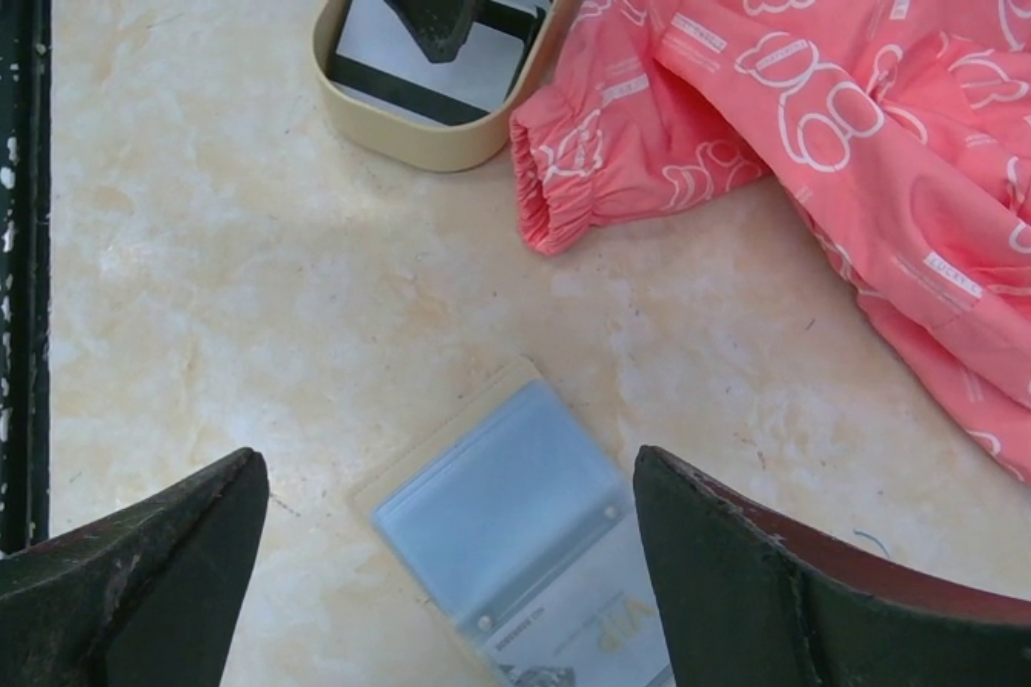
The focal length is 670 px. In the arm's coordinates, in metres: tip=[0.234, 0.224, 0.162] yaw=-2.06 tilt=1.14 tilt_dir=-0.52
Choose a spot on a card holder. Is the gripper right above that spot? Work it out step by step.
Card holder: at (538, 538)
Going straight down, the gripper lands at: (435, 509)
Offset right in the picture ≈ 0.044 m
Offset up in the picture ≈ -0.012 m
Picture right, in the arm's axes = (cos(yaw), sin(yaw)) = (cos(-2.06), sin(-2.06)) = (-0.470, -0.883)
Picture up, in the arm's axes = (-sin(yaw), cos(yaw)) = (0.883, -0.470)
Move = offset right · picture right + offset up · picture up = 0.044 · (-0.470, -0.883) + (-0.012) · (0.883, -0.470) = (-0.031, -0.033) m
Target = tip + move = (0.234, 0.224) + (-0.031, -0.033) = (0.203, 0.191) m
Distance to move = √((-0.031)² + (-0.033)²) = 0.045 m
Lined up (within 0.02 m)? 0.045 ≥ 0.02, so no
